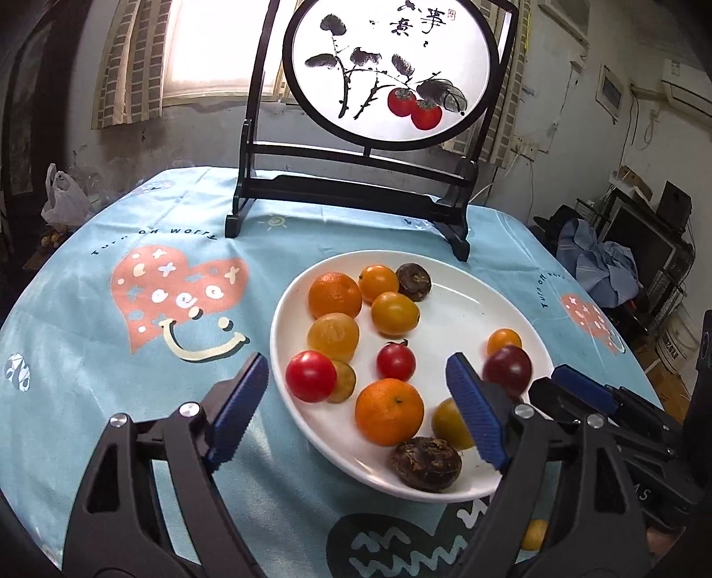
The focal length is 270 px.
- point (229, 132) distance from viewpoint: 81.3cm
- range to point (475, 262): 40.3cm
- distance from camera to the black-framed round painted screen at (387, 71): 29.0cm
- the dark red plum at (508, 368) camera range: 16.2cm
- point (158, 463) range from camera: 10.8cm
